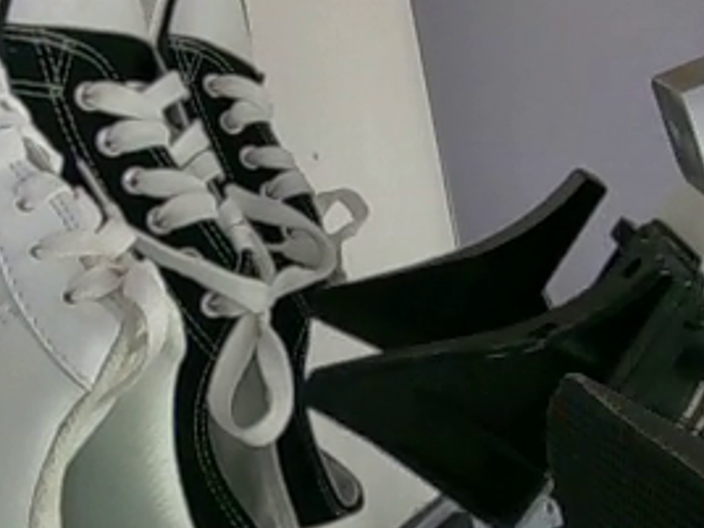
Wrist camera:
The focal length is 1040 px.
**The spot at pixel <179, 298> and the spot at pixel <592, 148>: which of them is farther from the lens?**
the spot at pixel <592, 148>

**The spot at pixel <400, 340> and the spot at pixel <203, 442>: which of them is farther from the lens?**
the spot at pixel <400, 340>

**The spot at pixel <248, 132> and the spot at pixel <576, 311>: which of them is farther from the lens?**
the spot at pixel <248, 132>

